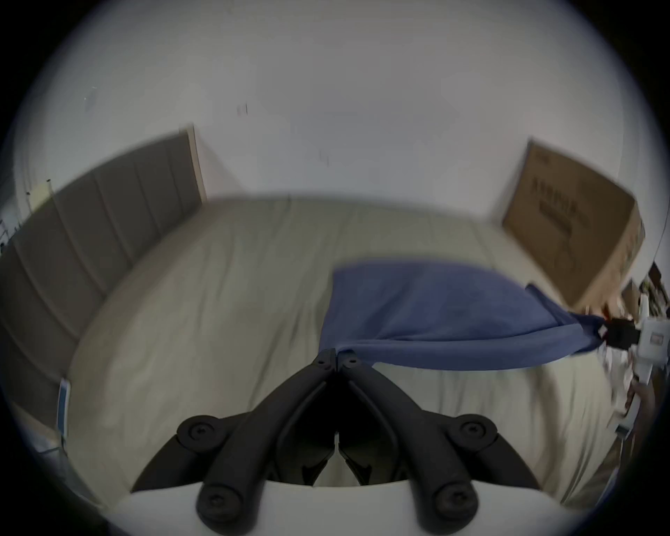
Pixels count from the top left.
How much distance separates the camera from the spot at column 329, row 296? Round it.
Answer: 38cm.
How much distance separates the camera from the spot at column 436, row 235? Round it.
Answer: 61cm.
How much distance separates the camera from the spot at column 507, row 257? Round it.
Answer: 56cm.
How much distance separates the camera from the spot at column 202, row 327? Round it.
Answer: 30cm.
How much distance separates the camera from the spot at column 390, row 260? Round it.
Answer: 47cm.
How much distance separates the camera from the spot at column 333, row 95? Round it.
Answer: 53cm.
